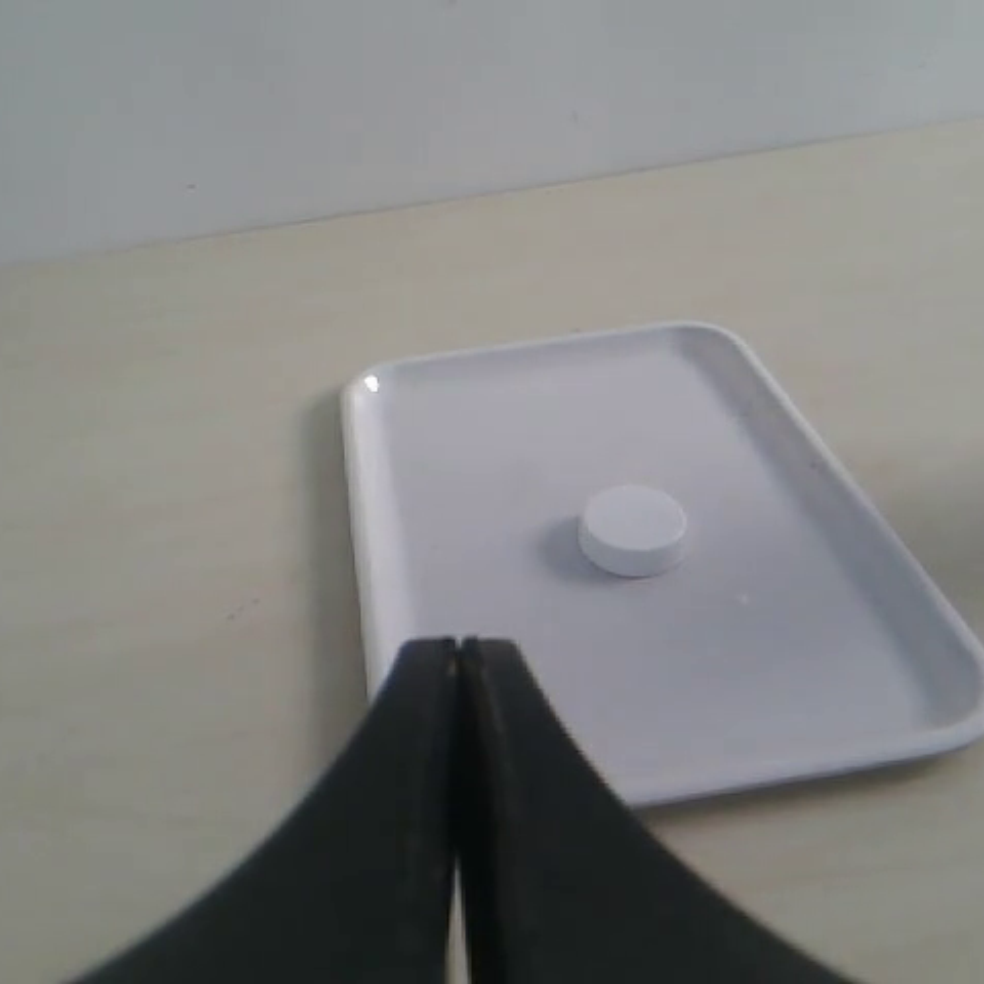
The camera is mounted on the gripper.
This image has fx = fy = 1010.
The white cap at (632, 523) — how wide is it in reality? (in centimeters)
3.8 centimeters
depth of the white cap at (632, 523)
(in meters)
0.381 meters
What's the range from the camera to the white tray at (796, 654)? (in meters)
0.340 meters
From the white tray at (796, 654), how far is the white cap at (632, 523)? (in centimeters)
7.5 centimeters
